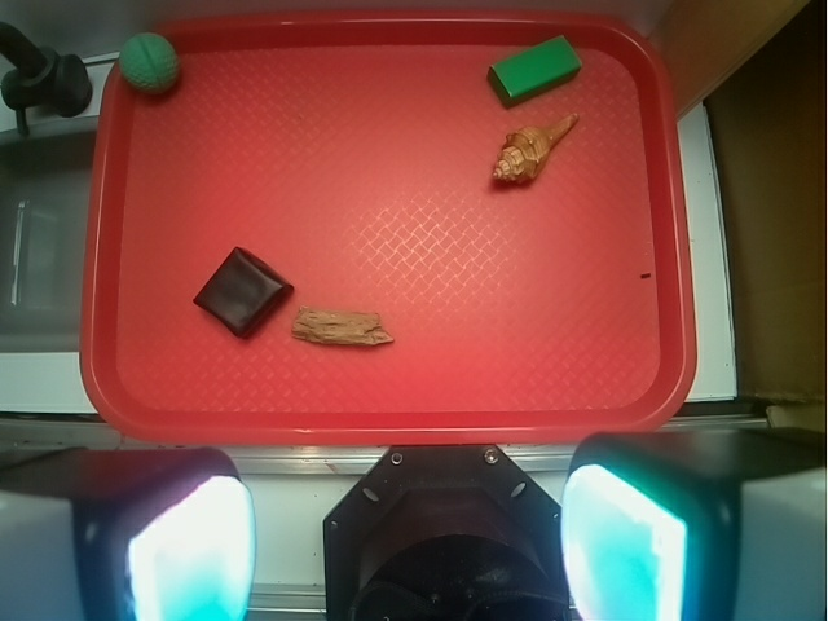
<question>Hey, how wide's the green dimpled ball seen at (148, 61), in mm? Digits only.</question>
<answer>43</answer>
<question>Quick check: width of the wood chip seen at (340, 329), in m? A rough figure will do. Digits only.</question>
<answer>0.02</answer>
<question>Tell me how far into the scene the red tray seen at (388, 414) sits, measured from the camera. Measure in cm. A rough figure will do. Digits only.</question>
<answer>28</answer>
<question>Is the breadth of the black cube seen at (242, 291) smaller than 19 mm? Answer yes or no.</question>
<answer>no</answer>
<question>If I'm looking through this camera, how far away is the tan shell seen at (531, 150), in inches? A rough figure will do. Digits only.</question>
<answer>11</answer>
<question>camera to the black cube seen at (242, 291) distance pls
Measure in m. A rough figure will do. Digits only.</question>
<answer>0.27</answer>
